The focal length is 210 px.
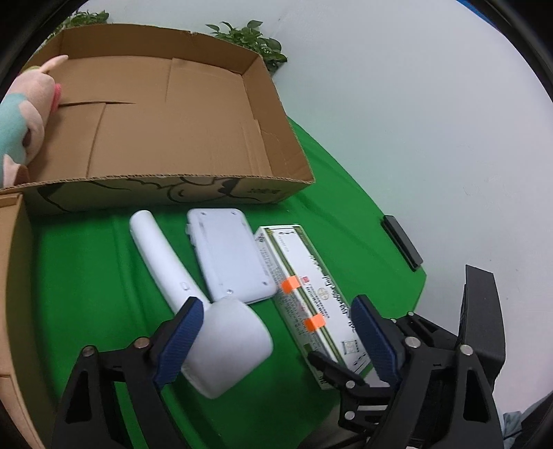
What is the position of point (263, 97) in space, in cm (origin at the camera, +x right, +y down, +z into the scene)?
(-2.3, -24.6, 31.8)

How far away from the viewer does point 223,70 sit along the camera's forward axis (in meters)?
0.332

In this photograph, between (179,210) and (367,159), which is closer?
(179,210)

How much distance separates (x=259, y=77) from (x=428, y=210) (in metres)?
0.566

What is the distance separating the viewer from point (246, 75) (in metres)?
0.351

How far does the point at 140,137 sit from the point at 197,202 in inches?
4.40

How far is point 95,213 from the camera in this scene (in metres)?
0.152

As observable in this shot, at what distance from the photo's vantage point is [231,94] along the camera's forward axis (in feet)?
1.052

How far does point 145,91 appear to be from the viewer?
0.682ft

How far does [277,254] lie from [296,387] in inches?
5.18

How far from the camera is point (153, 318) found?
13.7cm

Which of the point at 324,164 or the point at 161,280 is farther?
the point at 324,164

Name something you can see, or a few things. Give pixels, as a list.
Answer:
- white fan (207,317)

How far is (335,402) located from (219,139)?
0.357m

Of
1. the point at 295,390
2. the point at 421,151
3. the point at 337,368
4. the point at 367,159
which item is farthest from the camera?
the point at 367,159

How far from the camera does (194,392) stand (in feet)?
0.390

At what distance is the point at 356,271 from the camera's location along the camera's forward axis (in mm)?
336

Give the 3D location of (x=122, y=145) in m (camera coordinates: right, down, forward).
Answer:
(-0.173, -0.102, 0.174)
